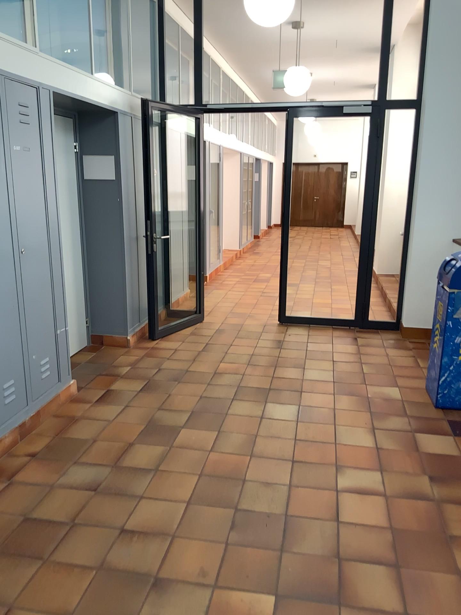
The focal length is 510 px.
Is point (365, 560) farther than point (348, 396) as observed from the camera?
No

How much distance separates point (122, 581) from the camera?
209 cm

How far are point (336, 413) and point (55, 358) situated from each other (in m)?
2.01

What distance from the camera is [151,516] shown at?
8.16 feet

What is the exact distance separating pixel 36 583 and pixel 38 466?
908 millimetres

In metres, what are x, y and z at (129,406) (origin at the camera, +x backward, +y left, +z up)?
(-3.70, 0.72, -0.76)

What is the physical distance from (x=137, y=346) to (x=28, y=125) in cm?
243

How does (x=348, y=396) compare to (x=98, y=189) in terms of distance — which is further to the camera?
(x=98, y=189)

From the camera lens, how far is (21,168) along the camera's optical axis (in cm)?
306

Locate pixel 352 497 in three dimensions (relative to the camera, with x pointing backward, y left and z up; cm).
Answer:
(-264, -64, -102)

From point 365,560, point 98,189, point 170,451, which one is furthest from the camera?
point 98,189

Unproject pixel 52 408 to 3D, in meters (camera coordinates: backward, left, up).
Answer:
(-3.58, 1.24, -0.75)

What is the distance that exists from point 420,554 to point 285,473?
82cm

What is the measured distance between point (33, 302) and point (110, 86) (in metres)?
2.08

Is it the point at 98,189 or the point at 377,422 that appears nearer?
the point at 377,422

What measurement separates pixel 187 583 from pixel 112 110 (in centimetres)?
387

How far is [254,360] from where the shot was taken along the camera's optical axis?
4.64m

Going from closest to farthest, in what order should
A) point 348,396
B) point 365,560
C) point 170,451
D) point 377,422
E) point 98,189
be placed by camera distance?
point 365,560, point 170,451, point 377,422, point 348,396, point 98,189

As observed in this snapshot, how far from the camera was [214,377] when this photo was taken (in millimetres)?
4262

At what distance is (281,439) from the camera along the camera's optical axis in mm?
3236

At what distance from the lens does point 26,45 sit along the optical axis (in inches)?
121

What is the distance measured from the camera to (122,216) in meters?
4.82

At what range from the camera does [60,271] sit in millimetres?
3596
